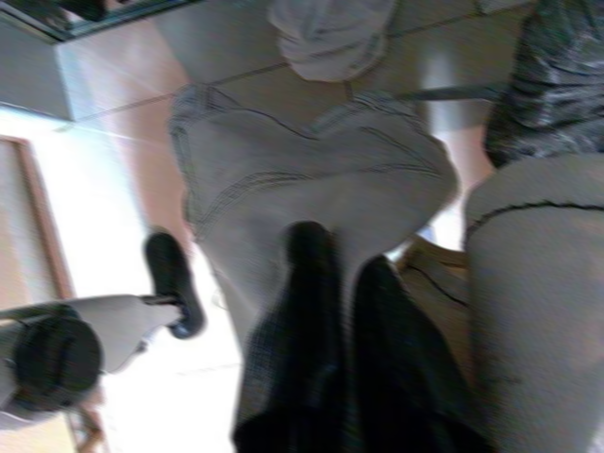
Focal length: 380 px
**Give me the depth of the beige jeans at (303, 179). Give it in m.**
Roughly 0.144 m from the viewpoint.

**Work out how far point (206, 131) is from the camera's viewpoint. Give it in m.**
0.177 m or so.

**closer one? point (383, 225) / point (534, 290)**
Going with point (534, 290).

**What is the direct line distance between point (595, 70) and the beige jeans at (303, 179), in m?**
Estimated: 0.179 m.

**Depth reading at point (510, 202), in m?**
Roughly 0.081 m.

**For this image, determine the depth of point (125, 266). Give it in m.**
0.679 m.

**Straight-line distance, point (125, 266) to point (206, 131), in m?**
The distance is about 0.583 m.

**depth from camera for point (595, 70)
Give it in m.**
Roughly 0.204 m from the viewpoint.

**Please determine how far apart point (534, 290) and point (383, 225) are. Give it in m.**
About 0.036 m, straight-line.

